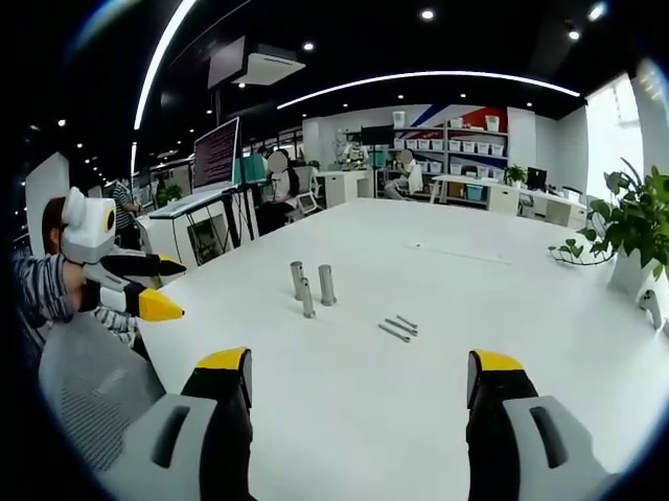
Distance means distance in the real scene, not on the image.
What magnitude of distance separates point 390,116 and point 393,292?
19.608 ft

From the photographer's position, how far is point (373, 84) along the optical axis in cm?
406.0

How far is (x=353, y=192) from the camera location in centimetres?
374.3

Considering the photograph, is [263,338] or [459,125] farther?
[459,125]

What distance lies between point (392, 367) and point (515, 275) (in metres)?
0.363

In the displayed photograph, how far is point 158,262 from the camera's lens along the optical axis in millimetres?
199

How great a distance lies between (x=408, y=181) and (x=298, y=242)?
411.4 centimetres

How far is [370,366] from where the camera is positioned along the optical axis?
23.3cm

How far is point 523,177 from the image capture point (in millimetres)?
2264

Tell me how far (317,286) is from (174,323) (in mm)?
286

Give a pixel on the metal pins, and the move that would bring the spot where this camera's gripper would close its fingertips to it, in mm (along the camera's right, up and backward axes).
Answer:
(308,301), offset (-63, -8, -203)

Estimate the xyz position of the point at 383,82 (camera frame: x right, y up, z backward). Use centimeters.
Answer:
(82.8, 403.8, -398.0)

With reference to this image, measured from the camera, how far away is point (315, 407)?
185 millimetres

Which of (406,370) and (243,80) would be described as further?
(243,80)

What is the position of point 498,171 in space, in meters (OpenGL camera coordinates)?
(3.372, 1.873, -3.871)

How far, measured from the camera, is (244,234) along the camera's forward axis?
2044 millimetres

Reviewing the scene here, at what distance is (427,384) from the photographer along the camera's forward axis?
20.1 cm

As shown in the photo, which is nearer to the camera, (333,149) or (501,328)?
(501,328)
